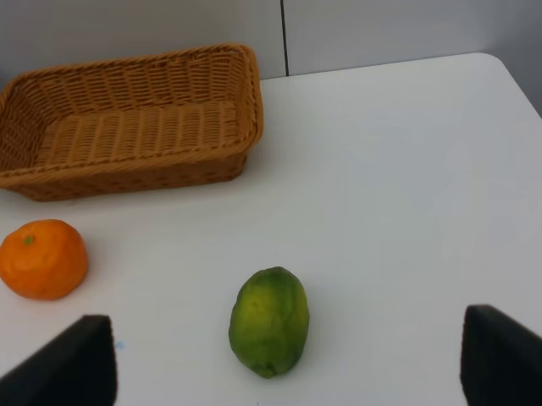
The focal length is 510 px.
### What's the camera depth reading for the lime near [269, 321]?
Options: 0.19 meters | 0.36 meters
0.36 meters

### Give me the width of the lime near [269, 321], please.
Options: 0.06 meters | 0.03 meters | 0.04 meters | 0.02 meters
0.06 meters

